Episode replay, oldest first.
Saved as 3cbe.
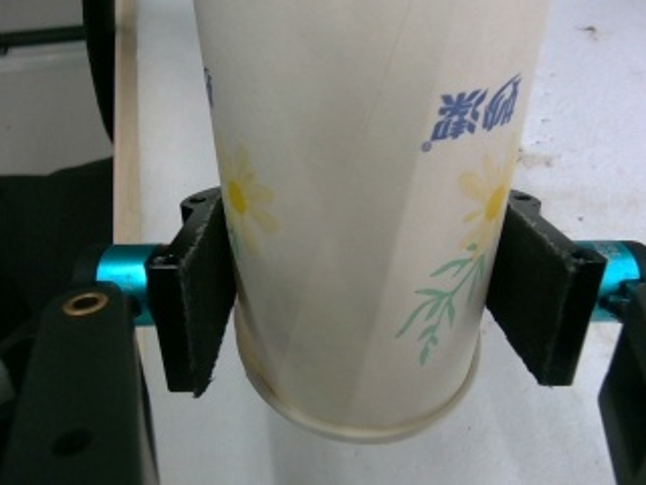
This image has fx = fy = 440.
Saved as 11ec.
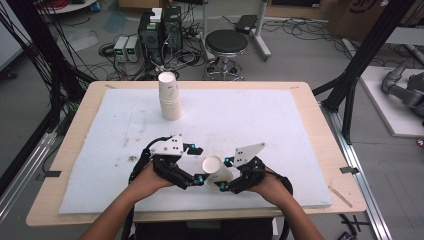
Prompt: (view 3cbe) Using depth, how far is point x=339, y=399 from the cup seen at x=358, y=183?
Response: Measured point to point, point x=339, y=399 and the cup seen at x=358, y=183 are 46 mm apart.

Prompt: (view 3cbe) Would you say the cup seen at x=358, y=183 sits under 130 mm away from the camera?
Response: Yes.

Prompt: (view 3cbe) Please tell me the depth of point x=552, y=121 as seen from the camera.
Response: Point x=552, y=121 is at a depth of 216 mm.

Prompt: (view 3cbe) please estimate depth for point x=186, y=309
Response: Point x=186, y=309 sits 74 mm from the camera.

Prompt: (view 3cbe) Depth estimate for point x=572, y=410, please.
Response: The camera sees point x=572, y=410 at a depth of 146 mm.

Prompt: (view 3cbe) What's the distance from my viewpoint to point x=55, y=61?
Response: From the lens, point x=55, y=61 is about 1207 mm away.

